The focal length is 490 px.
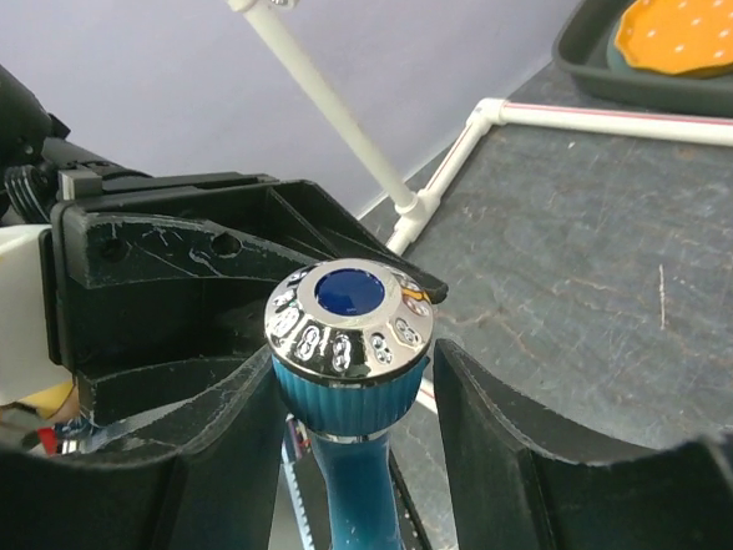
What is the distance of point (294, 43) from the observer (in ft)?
1.49

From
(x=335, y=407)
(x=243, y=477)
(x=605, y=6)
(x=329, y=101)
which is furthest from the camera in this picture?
(x=605, y=6)

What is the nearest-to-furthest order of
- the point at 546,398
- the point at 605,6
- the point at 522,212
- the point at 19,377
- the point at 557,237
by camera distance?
1. the point at 19,377
2. the point at 546,398
3. the point at 557,237
4. the point at 522,212
5. the point at 605,6

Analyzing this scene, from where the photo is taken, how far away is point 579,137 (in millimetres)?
594

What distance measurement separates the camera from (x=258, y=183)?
7.73 inches

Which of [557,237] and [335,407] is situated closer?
[335,407]

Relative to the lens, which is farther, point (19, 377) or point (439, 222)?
point (439, 222)

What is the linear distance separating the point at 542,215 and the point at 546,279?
0.09 metres

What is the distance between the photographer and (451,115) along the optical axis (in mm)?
776

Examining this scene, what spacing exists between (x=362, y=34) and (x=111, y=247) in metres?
0.60

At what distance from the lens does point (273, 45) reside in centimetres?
45.3

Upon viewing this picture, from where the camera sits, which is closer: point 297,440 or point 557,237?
point 557,237

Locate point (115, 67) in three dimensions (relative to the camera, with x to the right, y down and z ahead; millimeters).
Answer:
(-297, -245, 575)

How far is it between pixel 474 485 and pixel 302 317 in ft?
0.17

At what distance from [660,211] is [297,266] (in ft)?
1.52

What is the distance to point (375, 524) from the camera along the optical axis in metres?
0.14

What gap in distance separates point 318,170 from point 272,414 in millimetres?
676

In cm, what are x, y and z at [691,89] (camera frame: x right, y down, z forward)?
(32.2, -18.4, 47.8)

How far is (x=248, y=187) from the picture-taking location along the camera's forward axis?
191mm

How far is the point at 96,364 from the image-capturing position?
0.15 metres

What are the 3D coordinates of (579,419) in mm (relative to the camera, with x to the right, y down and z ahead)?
(193, 131, 437)

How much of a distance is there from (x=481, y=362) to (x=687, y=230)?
9.39 inches

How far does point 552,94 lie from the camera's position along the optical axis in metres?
0.66
